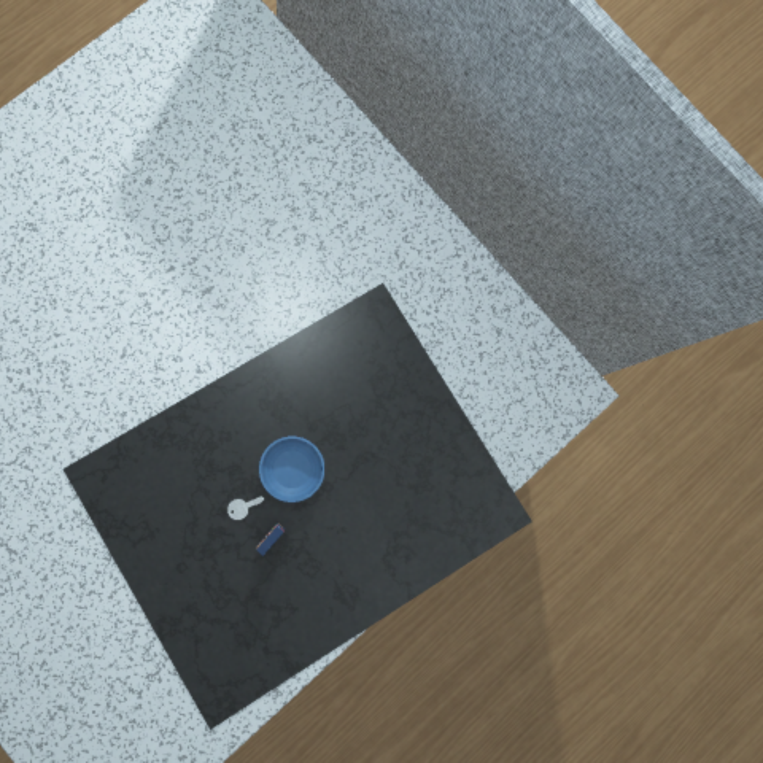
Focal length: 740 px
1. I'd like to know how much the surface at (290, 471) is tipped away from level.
0°
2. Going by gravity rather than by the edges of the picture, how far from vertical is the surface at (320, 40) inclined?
0°
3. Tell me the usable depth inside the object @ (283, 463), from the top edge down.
18 millimeters
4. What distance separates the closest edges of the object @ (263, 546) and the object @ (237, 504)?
33 millimeters
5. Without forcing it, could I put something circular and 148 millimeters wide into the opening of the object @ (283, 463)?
no
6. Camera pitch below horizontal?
80°
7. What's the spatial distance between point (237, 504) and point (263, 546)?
83 millimeters
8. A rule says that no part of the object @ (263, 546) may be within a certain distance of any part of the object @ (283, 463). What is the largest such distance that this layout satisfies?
28 millimeters
